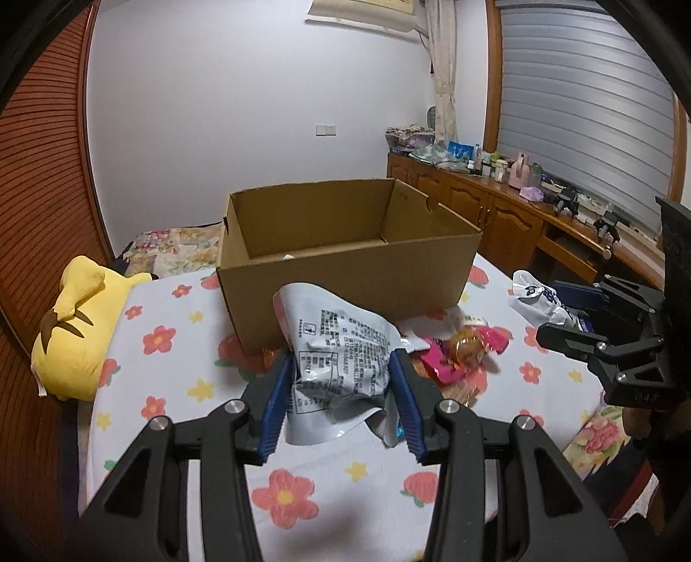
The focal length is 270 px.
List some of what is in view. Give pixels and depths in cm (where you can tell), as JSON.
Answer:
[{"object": "silver snack pouch", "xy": [335, 359], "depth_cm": 10.1}, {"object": "yellow plush toy", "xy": [78, 329]}, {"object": "wooden sideboard", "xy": [518, 216], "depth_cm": 115.2}, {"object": "open cardboard box", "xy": [346, 281], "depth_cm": 26.4}, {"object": "round table", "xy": [173, 389], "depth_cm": 23.6}]

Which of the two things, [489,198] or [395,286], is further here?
[489,198]

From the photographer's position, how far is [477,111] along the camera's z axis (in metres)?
1.520

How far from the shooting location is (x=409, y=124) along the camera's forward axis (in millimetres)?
2052

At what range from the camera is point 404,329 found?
0.331m

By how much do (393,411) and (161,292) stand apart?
1.379ft

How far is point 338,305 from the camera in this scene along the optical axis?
0.377ft

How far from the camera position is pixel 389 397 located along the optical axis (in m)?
0.109

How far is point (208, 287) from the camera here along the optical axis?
387 mm

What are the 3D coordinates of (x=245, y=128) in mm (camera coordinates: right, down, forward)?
(-731, -1173, 1621)

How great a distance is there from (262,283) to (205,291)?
20.6cm

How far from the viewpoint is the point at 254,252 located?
17.83 inches

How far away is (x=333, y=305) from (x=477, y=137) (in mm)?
2175

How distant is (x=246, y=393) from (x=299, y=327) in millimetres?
33

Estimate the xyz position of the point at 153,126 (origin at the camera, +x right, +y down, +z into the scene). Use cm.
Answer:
(-138.5, -116.7, 129.1)

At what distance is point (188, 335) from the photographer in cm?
30.4

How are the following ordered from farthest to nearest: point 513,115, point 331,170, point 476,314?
point 331,170 > point 513,115 > point 476,314

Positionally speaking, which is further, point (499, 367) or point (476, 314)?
point (476, 314)
